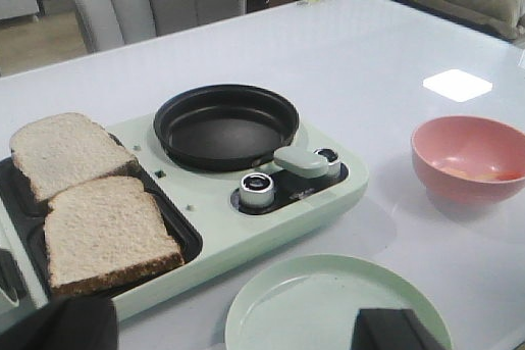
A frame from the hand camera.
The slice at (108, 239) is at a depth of 17 inches.
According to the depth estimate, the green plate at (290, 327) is 17 inches from the camera.
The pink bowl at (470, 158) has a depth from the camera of 24 inches.
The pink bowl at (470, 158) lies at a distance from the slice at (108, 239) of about 17 inches.
